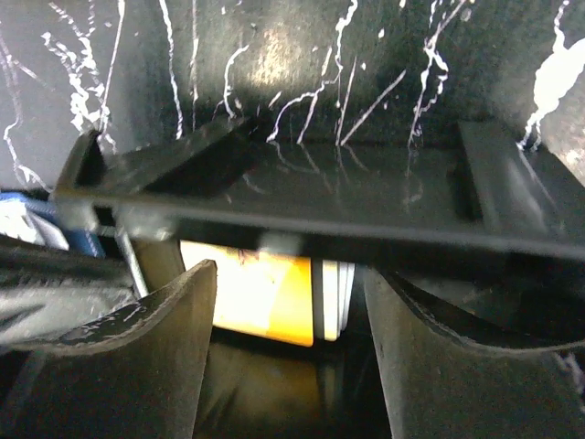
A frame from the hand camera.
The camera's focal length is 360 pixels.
> What's the distance from my viewpoint to the black open-topped tray seen at (473, 208) (centimetres)?
8.1 centimeters
> The black open-topped tray seen at (473, 208) is to the right of the end effector, true?
yes
